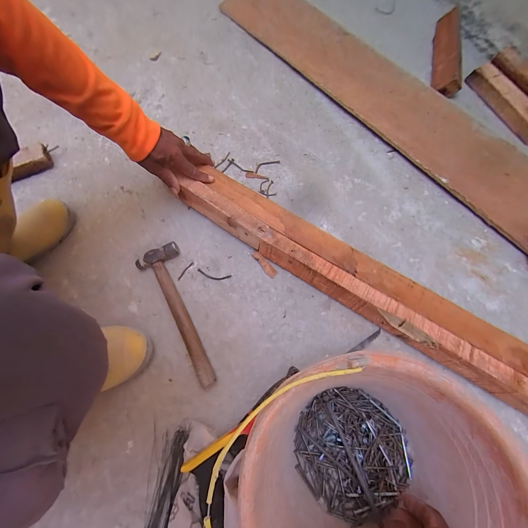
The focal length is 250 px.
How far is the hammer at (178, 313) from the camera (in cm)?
47.9
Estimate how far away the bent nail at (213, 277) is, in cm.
51.3
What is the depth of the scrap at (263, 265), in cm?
50.6
